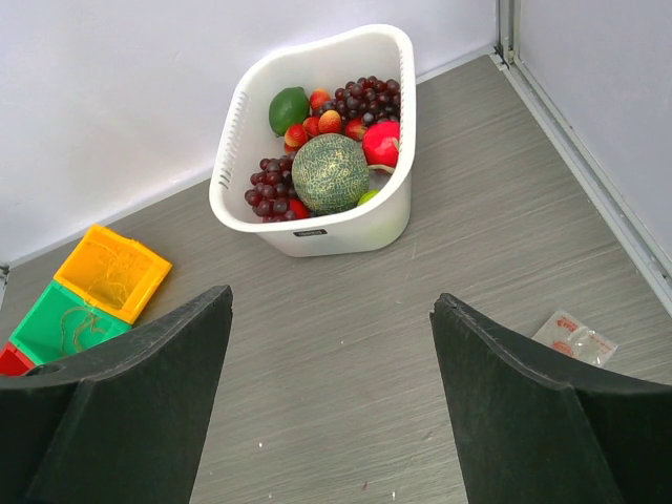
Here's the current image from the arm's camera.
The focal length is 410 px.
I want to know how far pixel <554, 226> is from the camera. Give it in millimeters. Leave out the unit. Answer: 540
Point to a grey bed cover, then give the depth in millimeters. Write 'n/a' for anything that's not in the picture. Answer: n/a
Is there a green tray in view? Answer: Yes
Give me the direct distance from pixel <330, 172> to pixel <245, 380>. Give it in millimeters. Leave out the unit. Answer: 322
